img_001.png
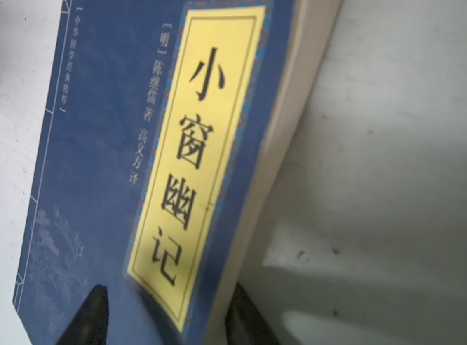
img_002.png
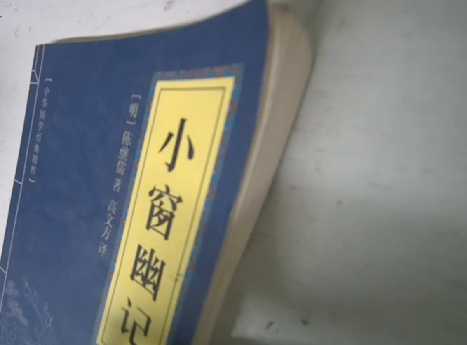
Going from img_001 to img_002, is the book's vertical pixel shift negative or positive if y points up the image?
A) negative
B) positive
A
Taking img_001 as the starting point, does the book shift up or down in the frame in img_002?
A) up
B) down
B
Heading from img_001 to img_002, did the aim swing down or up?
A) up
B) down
A
